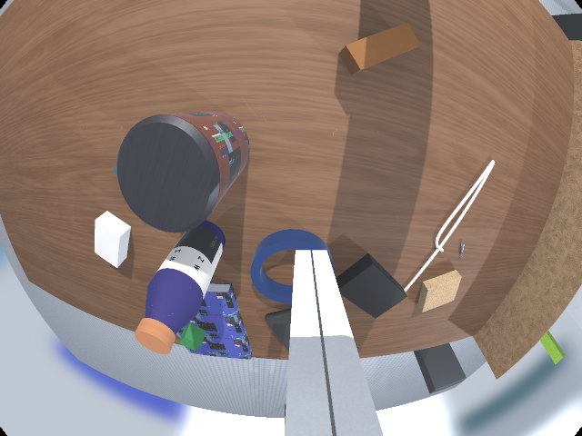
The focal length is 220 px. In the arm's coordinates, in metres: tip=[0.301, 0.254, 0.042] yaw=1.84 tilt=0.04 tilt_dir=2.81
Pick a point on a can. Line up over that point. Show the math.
Can: pixel (180, 167)
Where the gripper would land: (298, 183)
Gap right in the image ≈ -0.070 m
Gap up in the image ≈ 0.044 m
Image right, in the arm's axes = (cos(yaw), sin(yaw)) = (cos(1.84), sin(1.84)) = (-0.266, 0.964)
Image up, in the arm's axes = (-sin(yaw), cos(yaw)) = (-0.964, -0.266)
Move = gap right · image right + gap up · image up = -0.070 · (-0.266, 0.964) + 0.044 · (-0.964, -0.266) = (-0.024, -0.079) m
Target = tip + move = (0.301, 0.254) + (-0.024, -0.079) = (0.277, 0.175) m
Distance to move = √((-0.024)² + (-0.079)²) = 0.083 m
Lined up before the move (within 0.02 m)? 0.083 ≥ 0.02, so no
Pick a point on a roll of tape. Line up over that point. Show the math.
Roll of tape: pixel (277, 244)
Where the gripper would land: (298, 183)
Gap right in the image ≈ -0.021 m
Gap up in the image ≈ -0.060 m
Image right, in the arm's axes = (cos(yaw), sin(yaw)) = (cos(1.84), sin(1.84)) = (-0.266, 0.964)
Image up, in the arm's axes = (-sin(yaw), cos(yaw)) = (-0.964, -0.266)
Move = gap right · image right + gap up · image up = -0.021 · (-0.266, 0.964) + (-0.060) · (-0.964, -0.266) = (0.063, -0.004) m
Target = tip + move = (0.301, 0.254) + (0.063, -0.004) = (0.364, 0.250) m
Distance to move = √(0.063² + (-0.004)²) = 0.063 m
Lined up before the move (within 0.02 m)? 0.063 ≥ 0.02, so no
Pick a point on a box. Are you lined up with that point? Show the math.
Box: pixel (370, 287)
Where the gripper would land: (298, 183)
Gap right in the image ≈ 0.096 m
Gap up in the image ≈ -0.128 m
Image right, in the arm's axes = (cos(yaw), sin(yaw)) = (cos(1.84), sin(1.84)) = (-0.266, 0.964)
Image up, in the arm's axes = (-sin(yaw), cos(yaw)) = (-0.964, -0.266)
Move = gap right · image right + gap up · image up = 0.096 · (-0.266, 0.964) + (-0.128) · (-0.964, -0.266) = (0.098, 0.127) m
Target = tip + move = (0.301, 0.254) + (0.098, 0.127) = (0.399, 0.381) m
Distance to move = √(0.098² + 0.127²) = 0.160 m
Lined up (within 0.02 m)? 0.160 ≥ 0.02, so no
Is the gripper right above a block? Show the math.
Block: pixel (378, 47)
Where the gripper would land: (298, 183)
Gap right in the image ≈ 0.065 m
Gap up in the image ≈ 0.138 m
Image right, in the arm's axes = (cos(yaw), sin(yaw)) = (cos(1.84), sin(1.84)) = (-0.266, 0.964)
Image up, in the arm's axes = (-sin(yaw), cos(yaw)) = (-0.964, -0.266)
Move = gap right · image right + gap up · image up = 0.065 · (-0.266, 0.964) + 0.138 · (-0.964, -0.266) = (-0.150, 0.026) m
Target = tip + move = (0.301, 0.254) + (-0.150, 0.026) = (0.151, 0.280) m
Distance to move = √((-0.150)² + 0.026²) = 0.152 m
Lined up (within 0.02 m)? 0.152 ≥ 0.02, so no
